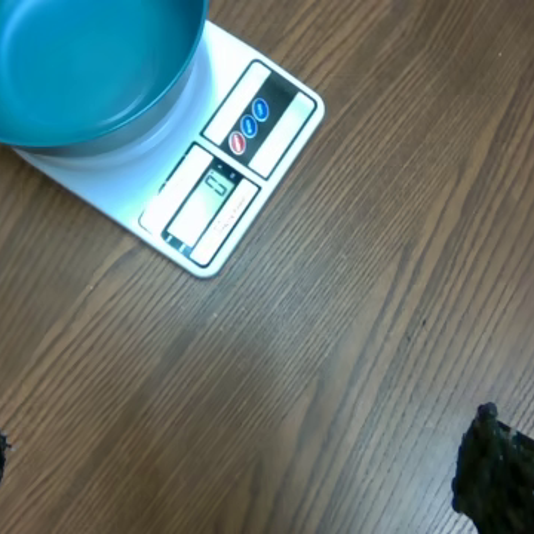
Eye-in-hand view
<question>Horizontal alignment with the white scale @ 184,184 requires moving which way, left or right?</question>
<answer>Left.</answer>
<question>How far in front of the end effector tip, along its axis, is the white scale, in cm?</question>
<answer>24.0 cm.</answer>
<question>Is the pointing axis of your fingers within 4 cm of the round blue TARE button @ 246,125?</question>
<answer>Yes.</answer>
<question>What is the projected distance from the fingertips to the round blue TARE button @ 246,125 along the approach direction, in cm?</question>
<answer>26.6 cm.</answer>
